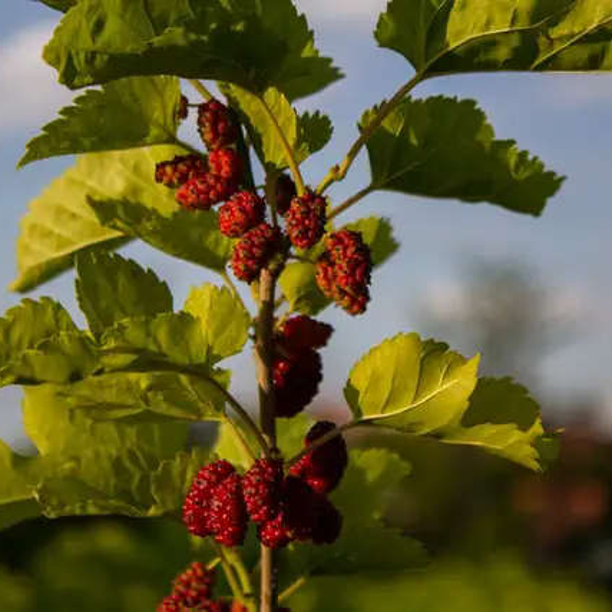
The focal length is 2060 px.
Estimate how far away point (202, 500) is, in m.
0.59
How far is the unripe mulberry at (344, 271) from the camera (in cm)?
57.6
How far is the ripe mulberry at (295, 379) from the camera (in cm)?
61.0
